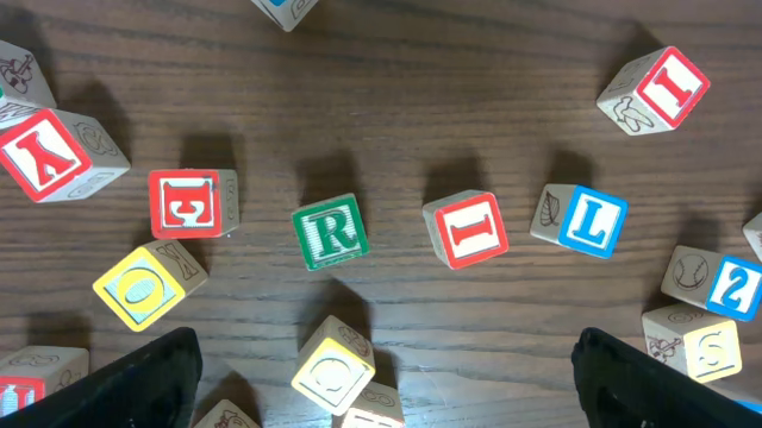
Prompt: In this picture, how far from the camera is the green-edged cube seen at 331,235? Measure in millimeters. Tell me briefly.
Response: Along the camera's viewing axis, the green-edged cube seen at 331,235 is 178 millimeters out.

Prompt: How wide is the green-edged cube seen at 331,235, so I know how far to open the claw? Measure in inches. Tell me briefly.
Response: The real width of the green-edged cube seen at 331,235 is roughly 1.1 inches.

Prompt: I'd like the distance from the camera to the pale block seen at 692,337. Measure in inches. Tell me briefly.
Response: Along the camera's viewing axis, the pale block seen at 692,337 is 7.9 inches out.

